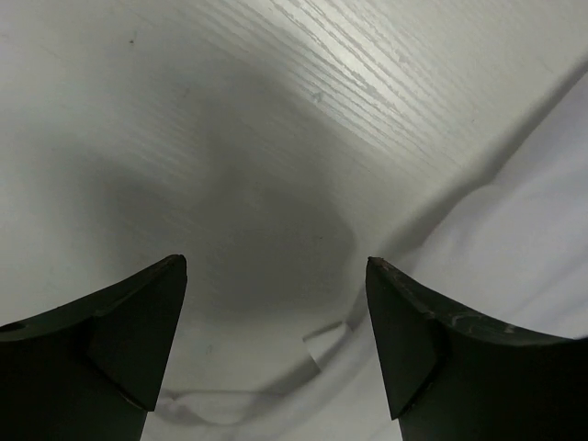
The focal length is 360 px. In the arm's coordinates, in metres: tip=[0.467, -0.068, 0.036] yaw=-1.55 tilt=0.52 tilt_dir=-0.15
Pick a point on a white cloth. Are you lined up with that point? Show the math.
White cloth: pixel (507, 254)
Spot straight below the gripper: (272, 247)
Offset right in the picture ≈ 0.113 m
Offset up in the picture ≈ -0.007 m
Picture right, in the arm's axes = (cos(yaw), sin(yaw)) = (cos(-1.55), sin(-1.55)) = (0.021, -1.000)
Picture up, in the arm's axes = (-sin(yaw), cos(yaw)) = (1.000, 0.021)
Move = offset right · picture right + offset up · picture up = 0.113 · (0.021, -1.000) + (-0.007) · (1.000, 0.021) = (-0.005, -0.113) m
Goal = tip + move = (0.467, -0.068) + (-0.005, -0.113) = (0.462, -0.181) m
Length of the move = √((-0.005)² + (-0.113)²) = 0.113 m
Lined up (within 0.02 m)? 0.113 ≥ 0.02, so no
